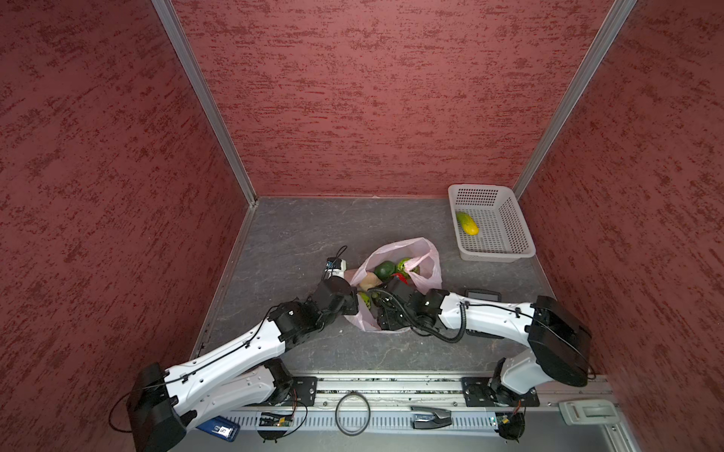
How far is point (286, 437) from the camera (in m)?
0.689
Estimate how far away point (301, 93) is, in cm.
89.8
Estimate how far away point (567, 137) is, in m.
0.946
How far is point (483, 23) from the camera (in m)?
0.754
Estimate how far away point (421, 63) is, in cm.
83.0
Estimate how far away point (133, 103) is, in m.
0.646
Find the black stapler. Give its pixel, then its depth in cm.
(425, 417), 69.5 cm
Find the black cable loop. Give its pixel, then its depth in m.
(345, 432), 0.684 m
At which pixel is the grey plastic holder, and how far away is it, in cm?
(575, 412), 69.5 cm
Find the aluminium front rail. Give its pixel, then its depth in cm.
(365, 401), 73.1 cm
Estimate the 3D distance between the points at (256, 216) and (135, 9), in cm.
72.0
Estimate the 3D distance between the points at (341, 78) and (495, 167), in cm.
71.8
